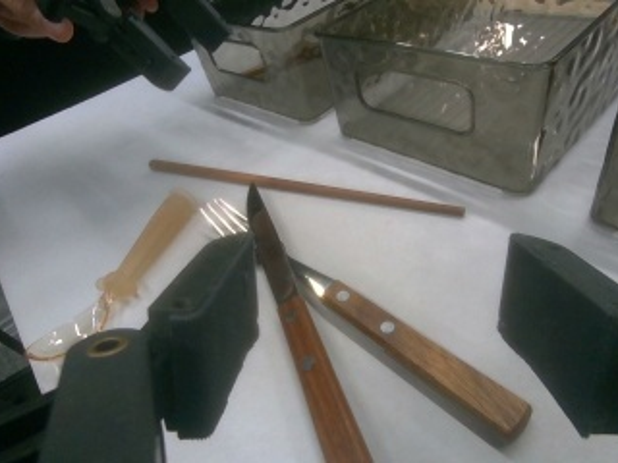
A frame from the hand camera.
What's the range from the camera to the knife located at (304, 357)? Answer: 17.6 centimetres.
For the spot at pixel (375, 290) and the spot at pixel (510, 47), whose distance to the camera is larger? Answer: The spot at pixel (510, 47).
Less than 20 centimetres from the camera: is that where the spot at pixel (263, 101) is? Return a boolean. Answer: False
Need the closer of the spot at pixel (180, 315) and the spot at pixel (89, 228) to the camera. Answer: The spot at pixel (180, 315).
